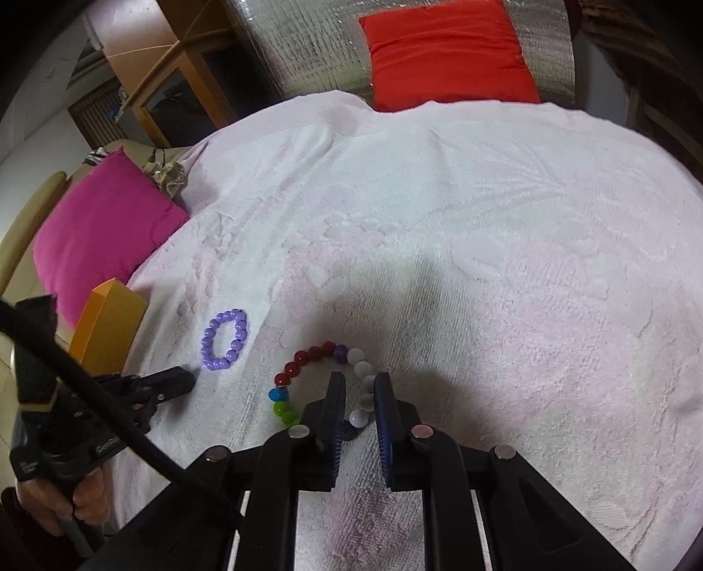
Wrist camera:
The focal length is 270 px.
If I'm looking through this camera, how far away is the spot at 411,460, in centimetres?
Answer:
Around 7.1 cm.
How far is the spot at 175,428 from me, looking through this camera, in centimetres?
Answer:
Around 16.5 cm.
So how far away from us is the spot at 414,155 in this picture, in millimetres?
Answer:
Its depth is about 259 mm.
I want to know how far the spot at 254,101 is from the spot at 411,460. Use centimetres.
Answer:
Straight line: 105.0 cm.
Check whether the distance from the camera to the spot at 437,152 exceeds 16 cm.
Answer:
Yes
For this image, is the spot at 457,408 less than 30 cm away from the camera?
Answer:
Yes
